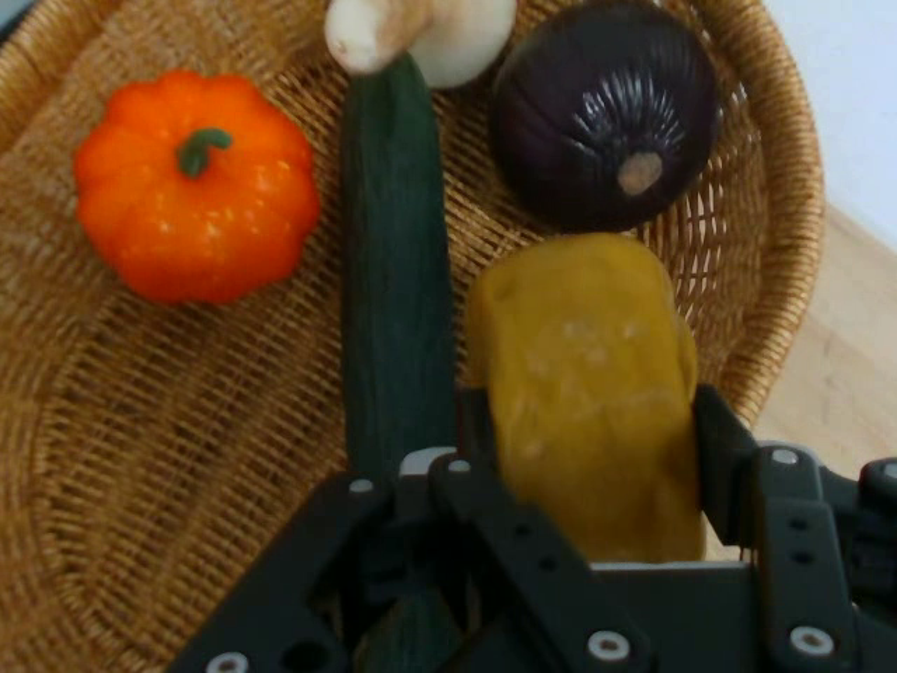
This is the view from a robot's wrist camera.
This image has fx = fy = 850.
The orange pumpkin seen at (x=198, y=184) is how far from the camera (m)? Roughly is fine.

about 0.27 metres

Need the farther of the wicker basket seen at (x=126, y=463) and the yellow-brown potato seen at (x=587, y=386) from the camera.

the wicker basket

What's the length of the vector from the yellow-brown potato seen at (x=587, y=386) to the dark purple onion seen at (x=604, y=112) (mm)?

about 134 millimetres

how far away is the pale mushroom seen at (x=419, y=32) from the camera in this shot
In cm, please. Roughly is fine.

about 30 centimetres

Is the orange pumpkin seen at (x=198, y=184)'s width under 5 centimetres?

no

